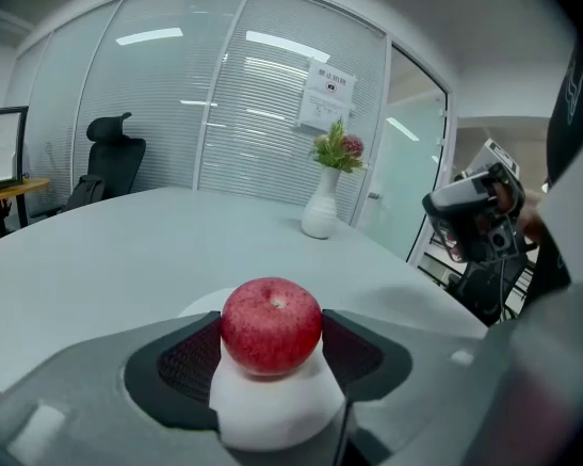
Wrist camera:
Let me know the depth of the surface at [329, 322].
81mm from the camera.
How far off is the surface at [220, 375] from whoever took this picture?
Maybe 85mm.
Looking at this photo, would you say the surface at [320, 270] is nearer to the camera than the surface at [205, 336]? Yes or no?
no
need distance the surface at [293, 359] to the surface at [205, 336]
Looks like 50mm.
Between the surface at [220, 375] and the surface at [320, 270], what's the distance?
My estimate is 251mm.
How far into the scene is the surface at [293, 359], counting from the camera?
Roughly 77mm.
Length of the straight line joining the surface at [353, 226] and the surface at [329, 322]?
Approximately 1197mm.
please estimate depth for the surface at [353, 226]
The camera is 1188mm from the surface at [353, 226].
